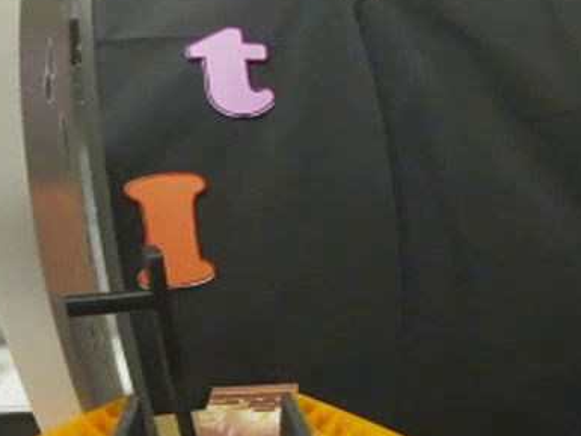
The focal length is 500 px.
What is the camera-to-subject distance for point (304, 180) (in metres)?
1.189

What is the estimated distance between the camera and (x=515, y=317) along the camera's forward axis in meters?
1.006

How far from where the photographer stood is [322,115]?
3.983 ft

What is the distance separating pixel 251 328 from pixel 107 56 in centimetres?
82.5

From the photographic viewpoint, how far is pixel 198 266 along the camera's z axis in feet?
3.618

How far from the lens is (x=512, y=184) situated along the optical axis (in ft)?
3.283

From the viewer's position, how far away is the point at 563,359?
894mm

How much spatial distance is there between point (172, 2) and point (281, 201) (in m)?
0.644

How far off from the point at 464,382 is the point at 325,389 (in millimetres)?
371

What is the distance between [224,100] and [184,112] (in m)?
0.102

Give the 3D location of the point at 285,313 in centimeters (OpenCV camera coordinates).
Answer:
(-0.7, 26.6, 117.1)

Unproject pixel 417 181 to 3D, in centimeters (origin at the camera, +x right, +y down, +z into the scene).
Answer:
(33.4, -10.5, 122.5)

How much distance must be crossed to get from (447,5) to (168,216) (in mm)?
924

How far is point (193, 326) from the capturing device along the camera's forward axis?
110.3 centimetres

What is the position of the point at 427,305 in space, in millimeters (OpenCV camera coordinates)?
(369, 258, 1218)

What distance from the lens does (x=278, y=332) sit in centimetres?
116.6

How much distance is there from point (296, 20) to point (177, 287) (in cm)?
85.8

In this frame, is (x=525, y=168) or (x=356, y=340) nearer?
(x=525, y=168)

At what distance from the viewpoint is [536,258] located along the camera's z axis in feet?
3.146
